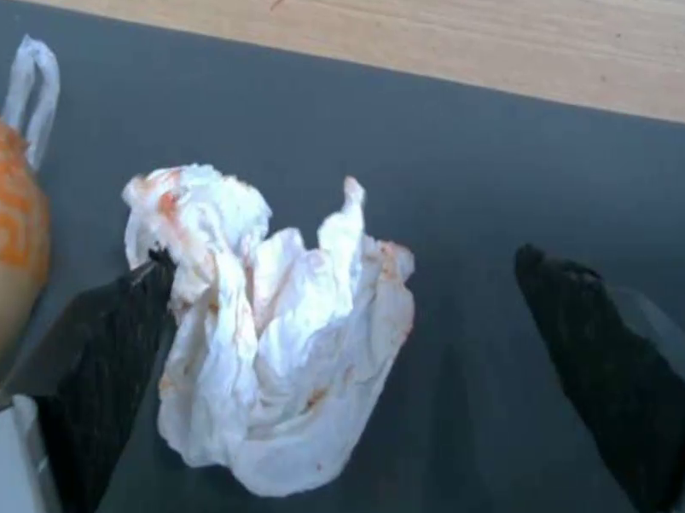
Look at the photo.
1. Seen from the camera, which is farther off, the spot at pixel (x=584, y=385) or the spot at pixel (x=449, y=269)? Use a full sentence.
Of the spot at pixel (x=584, y=385) and the spot at pixel (x=449, y=269), the more distant from the viewpoint is the spot at pixel (x=449, y=269).
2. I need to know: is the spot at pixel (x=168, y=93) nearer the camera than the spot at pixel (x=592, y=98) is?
Yes.
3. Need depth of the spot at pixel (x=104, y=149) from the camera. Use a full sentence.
The spot at pixel (x=104, y=149) has a depth from the camera of 15.3cm.
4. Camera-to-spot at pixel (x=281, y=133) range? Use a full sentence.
The camera sees the spot at pixel (x=281, y=133) at a depth of 17.7cm.
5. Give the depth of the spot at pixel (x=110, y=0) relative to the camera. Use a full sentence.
Along the camera's viewing axis, the spot at pixel (x=110, y=0) is 19.7cm out.
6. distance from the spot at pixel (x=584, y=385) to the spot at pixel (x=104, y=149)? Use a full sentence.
In the real scene, the spot at pixel (x=584, y=385) and the spot at pixel (x=104, y=149) are separated by 16.5cm, point to point.
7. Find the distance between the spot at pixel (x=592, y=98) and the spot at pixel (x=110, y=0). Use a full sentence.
The spot at pixel (x=110, y=0) lies at a distance from the spot at pixel (x=592, y=98) of about 26.2cm.
